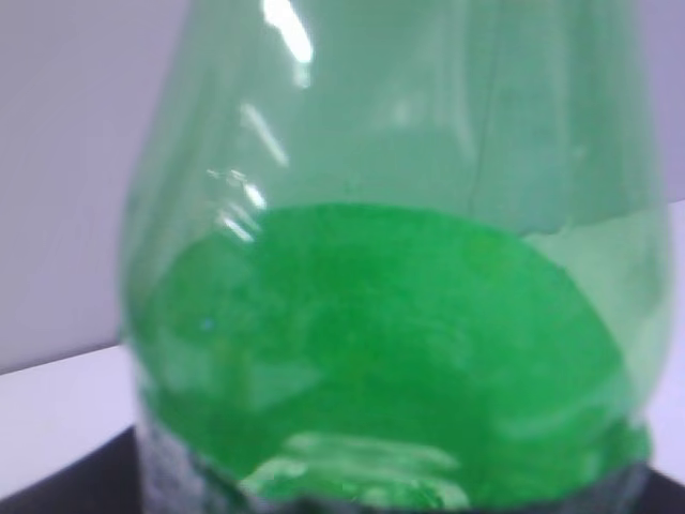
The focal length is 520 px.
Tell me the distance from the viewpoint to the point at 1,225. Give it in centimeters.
approx. 28.7 centimeters
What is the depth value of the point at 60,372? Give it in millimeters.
approx. 272 millimeters
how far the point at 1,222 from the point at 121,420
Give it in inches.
approx. 5.1 inches
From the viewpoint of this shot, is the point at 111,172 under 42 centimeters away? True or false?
true
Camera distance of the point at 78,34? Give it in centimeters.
approx. 26.7 centimeters
